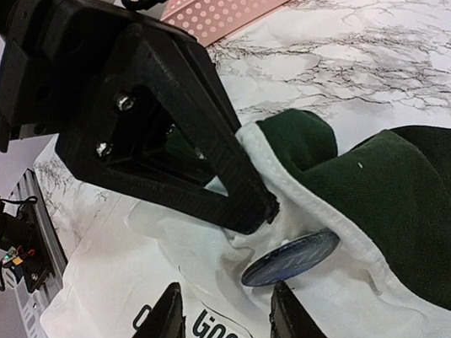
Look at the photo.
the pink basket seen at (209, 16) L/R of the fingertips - left
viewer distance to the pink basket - 38.9 cm
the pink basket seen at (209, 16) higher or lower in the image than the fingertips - higher
